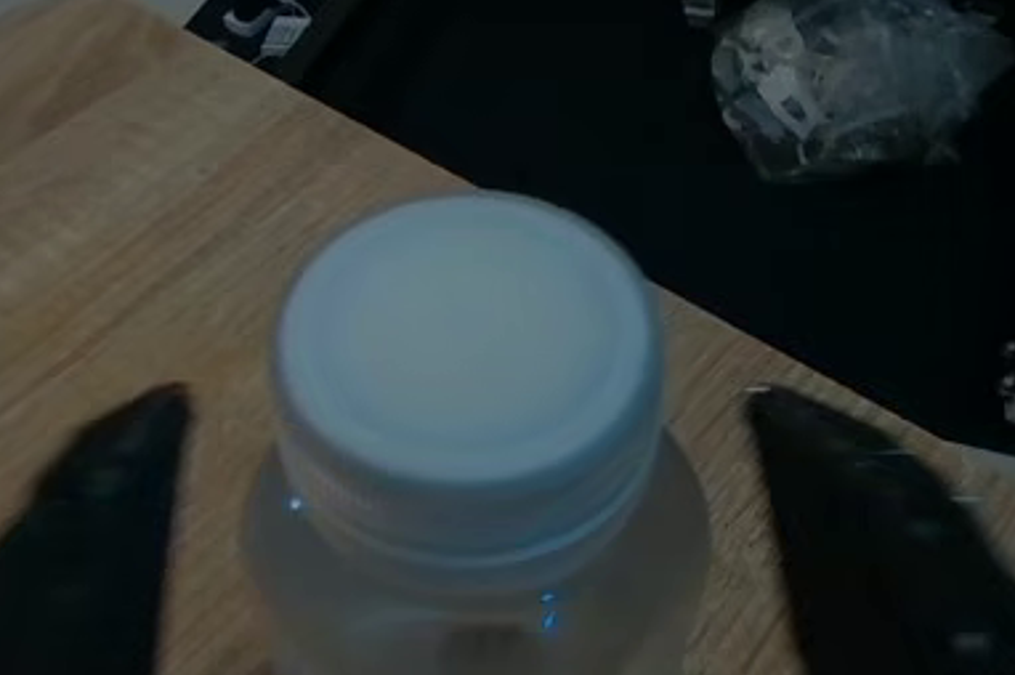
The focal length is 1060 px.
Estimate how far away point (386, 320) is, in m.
0.098
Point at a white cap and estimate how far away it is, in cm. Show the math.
Position in the image: (468, 344)
Edge pixels: (277, 386), (662, 386)
Size in the image = 662 - 277 = 385 px
Physical size ≈ 3.3 cm
Depth = focal length × physical size / size in the image = 1060 × 3.3 / 385 = 9.1 cm
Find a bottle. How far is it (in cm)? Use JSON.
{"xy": [474, 543], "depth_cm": 8.9}
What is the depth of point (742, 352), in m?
0.250
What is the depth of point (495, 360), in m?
0.093
